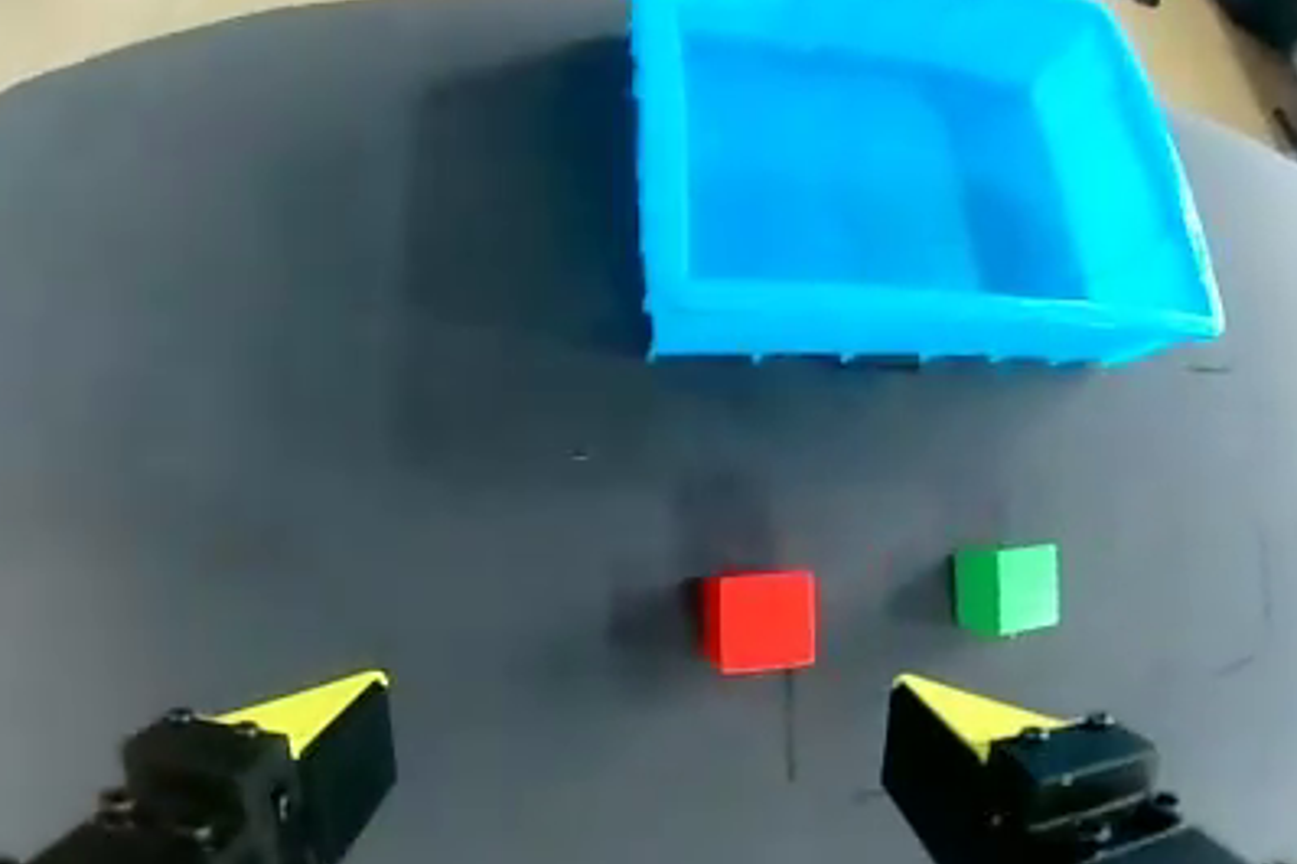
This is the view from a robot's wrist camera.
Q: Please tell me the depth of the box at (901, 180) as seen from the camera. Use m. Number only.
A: 0.261
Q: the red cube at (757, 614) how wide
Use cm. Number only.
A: 3.3
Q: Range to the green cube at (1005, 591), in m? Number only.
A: 0.208
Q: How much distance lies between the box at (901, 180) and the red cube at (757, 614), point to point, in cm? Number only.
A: 18.8
